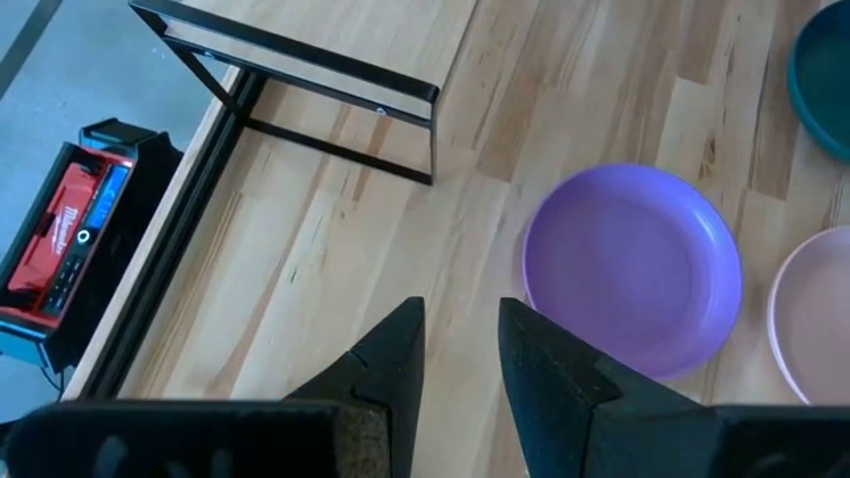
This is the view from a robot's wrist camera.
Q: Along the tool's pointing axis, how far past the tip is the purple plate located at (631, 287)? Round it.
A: 27 cm.
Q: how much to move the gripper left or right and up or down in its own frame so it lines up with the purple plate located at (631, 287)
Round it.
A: Right 18 cm; down 12 cm.
